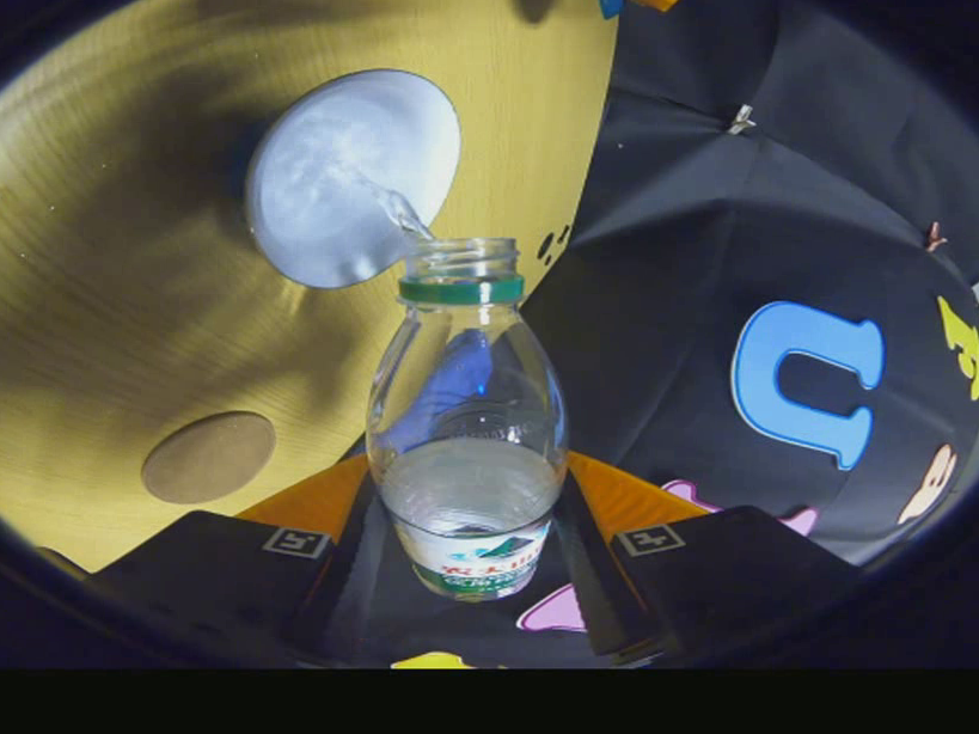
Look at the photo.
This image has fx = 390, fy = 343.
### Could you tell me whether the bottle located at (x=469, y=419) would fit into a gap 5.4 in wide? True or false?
True.

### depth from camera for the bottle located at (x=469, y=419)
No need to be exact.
0.10 m from the camera.

